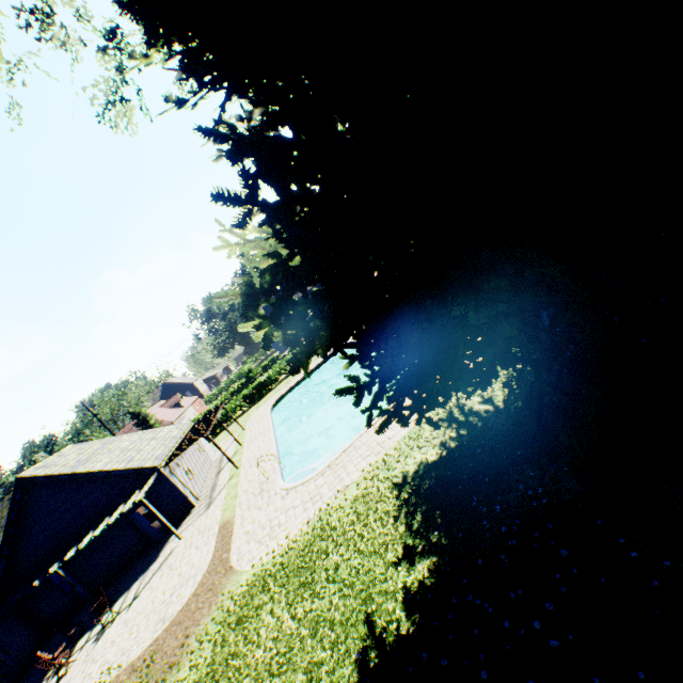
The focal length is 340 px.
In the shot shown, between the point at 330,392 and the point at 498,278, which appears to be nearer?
the point at 498,278

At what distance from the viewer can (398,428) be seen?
40.9ft

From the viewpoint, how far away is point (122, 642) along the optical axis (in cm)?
1273

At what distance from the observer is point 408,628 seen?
6.12m

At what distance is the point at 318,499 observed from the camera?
1197 centimetres

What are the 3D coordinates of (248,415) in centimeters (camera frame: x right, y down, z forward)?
(-985, 783, 3603)

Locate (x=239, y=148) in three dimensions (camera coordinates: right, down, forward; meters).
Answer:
(-1.69, -3.19, 5.66)

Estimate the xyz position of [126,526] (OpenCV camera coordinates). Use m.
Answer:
(-12.64, 10.89, 20.08)

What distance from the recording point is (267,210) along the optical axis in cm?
438

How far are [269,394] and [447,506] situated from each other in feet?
105

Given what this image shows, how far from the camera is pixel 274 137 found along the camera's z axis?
6.14 metres

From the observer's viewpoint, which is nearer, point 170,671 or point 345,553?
point 345,553

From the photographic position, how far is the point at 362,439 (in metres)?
13.7

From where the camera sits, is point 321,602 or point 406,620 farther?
point 321,602

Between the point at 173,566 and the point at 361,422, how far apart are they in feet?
38.6

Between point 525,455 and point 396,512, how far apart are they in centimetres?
344

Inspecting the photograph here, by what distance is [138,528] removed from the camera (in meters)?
20.2

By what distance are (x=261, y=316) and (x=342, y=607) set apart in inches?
259

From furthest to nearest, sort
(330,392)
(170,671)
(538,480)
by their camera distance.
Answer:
1. (330,392)
2. (170,671)
3. (538,480)

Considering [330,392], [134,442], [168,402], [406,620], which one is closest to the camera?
[406,620]

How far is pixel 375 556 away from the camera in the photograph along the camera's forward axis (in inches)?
315

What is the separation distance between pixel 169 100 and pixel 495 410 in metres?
10.7

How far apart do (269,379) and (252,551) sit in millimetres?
28957
